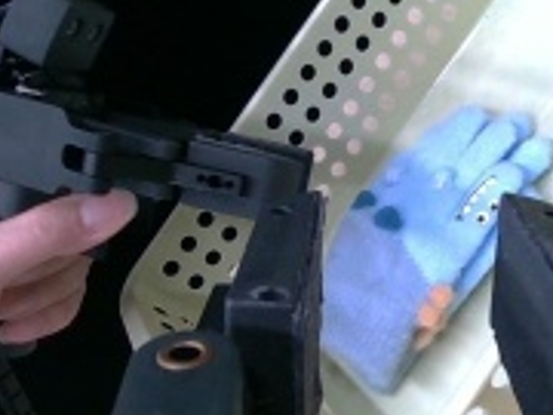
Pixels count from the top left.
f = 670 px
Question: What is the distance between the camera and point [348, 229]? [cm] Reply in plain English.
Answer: The range from the camera to point [348, 229] is 30.9 cm.

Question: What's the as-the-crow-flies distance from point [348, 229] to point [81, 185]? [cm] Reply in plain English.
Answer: Point [348, 229] and point [81, 185] sit about 12.7 cm from each other.

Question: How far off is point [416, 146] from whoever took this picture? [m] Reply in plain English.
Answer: Seen from the camera, point [416, 146] lies at a depth of 0.326 m.

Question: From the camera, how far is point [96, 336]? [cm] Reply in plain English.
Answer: In camera coordinates, point [96, 336] has a depth of 100.0 cm.

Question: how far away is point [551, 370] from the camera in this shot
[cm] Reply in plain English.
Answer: From the lens, point [551, 370] is about 7.2 cm away.

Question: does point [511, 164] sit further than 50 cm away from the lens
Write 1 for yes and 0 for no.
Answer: 0

